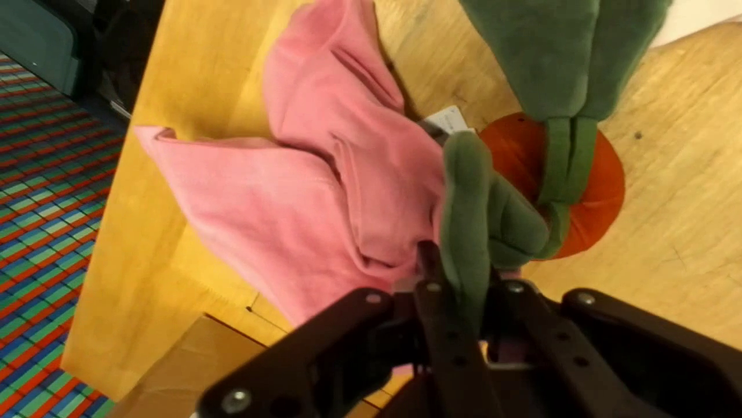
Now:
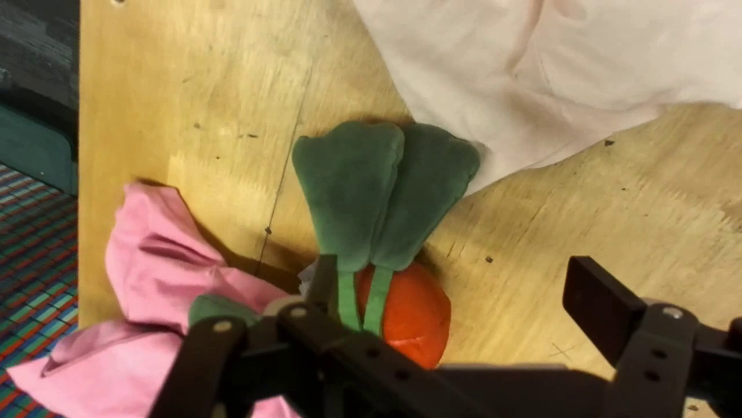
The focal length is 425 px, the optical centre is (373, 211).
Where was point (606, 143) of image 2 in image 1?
out of view
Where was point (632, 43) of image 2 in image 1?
out of view
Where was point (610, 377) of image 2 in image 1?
[719, 294]
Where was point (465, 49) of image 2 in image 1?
out of view
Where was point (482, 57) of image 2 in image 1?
out of view
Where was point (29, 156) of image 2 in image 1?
[25, 42]
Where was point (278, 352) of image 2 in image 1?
on the gripper
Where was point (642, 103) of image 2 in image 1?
out of view
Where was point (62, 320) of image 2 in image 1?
[39, 215]
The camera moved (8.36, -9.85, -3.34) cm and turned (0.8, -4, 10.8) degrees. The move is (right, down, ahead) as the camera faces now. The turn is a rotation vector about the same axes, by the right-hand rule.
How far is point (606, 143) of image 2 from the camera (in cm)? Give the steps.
Same point in image 1: out of view, so can't triangulate
Depth by eye ≈ 22.2 cm
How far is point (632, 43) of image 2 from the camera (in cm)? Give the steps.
Same point in image 1: out of view, so can't triangulate
Depth by eye ≈ 17.2 cm
